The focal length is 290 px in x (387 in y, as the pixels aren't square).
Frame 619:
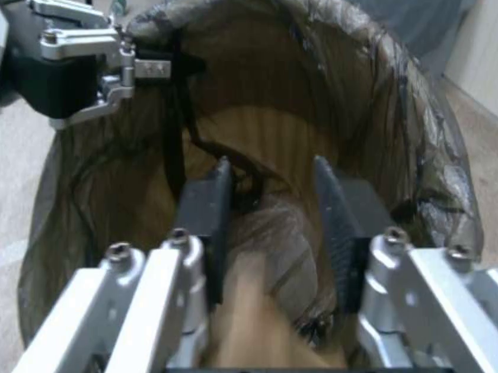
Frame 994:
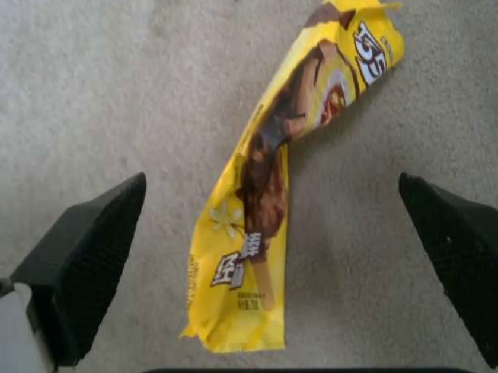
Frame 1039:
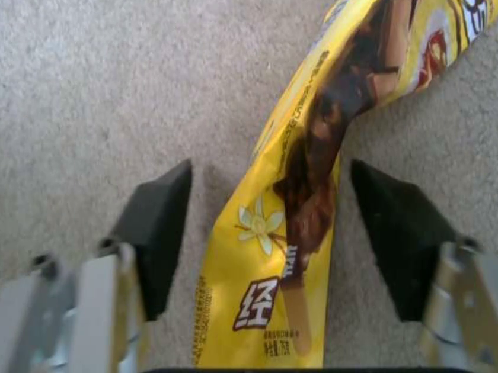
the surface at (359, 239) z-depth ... 0.133m.
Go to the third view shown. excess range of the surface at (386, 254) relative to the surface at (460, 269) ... 0.025m.
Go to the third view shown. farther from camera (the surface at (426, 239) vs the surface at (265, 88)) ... The surface at (265, 88).
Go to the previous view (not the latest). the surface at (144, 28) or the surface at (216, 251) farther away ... The surface at (144, 28).
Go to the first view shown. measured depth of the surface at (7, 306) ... 0.572m.
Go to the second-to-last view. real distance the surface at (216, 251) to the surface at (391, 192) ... 0.110m.
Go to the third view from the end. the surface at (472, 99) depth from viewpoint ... 0.816m.
